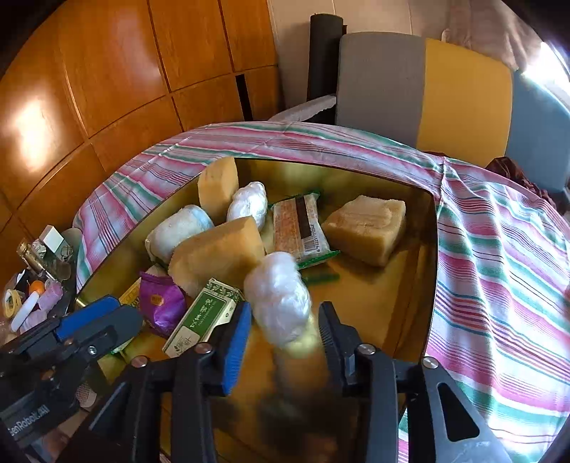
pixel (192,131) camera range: 25 inches
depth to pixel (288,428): 4 inches
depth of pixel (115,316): 3 inches
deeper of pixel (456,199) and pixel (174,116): pixel (174,116)
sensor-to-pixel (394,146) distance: 14 inches
